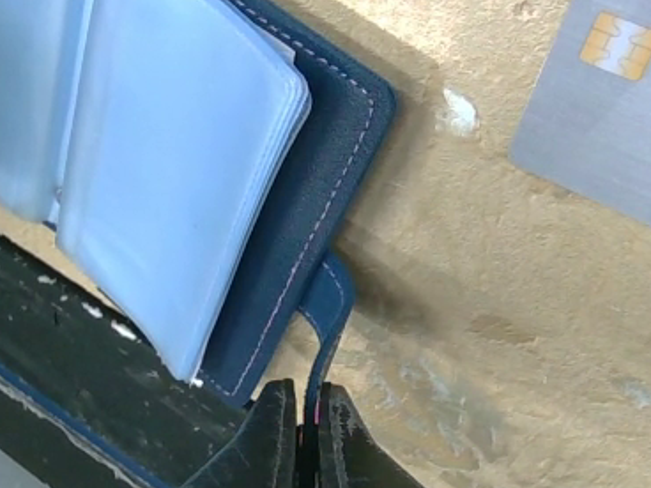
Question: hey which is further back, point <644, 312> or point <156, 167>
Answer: point <156, 167>

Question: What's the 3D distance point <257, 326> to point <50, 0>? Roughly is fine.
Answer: around 0.09 m

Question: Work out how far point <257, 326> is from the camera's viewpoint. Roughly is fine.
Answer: around 0.17 m

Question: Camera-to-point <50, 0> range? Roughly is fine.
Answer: around 0.17 m

